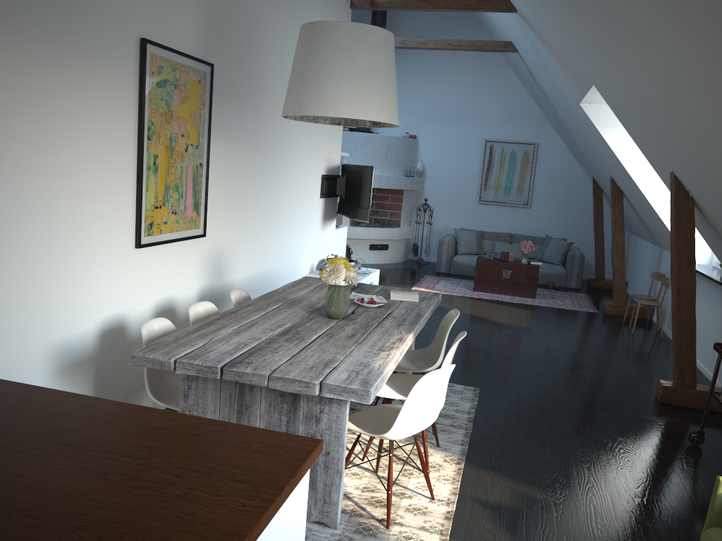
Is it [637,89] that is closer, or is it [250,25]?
[637,89]

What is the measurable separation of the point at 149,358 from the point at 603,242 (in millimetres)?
9237

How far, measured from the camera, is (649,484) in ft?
12.0

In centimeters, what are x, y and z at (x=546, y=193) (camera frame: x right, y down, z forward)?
(341, -142, 1151)

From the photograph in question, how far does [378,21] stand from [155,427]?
34.7 ft

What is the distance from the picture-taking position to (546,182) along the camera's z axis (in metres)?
11.5

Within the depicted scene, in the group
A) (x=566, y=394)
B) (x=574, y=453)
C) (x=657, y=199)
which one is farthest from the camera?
(x=657, y=199)

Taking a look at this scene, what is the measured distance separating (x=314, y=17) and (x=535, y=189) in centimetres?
663

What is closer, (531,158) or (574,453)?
(574,453)

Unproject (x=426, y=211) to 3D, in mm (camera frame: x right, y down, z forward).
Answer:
(1276, -1139, 12099)

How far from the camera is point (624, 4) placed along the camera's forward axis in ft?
11.2

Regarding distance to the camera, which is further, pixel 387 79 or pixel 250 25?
pixel 250 25

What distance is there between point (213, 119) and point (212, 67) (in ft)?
1.15

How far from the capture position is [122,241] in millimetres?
3535

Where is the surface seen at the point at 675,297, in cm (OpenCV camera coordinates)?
(251, 22, 498)

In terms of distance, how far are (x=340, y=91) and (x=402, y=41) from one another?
6347mm

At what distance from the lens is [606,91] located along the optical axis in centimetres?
522

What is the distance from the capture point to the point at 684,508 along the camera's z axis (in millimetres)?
3416

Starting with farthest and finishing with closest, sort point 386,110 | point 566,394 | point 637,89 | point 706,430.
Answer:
1. point 566,394
2. point 706,430
3. point 637,89
4. point 386,110

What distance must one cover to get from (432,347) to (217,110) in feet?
7.43

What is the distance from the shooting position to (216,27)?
427 centimetres

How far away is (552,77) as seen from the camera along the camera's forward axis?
746cm

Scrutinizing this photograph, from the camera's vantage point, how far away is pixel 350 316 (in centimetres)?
388
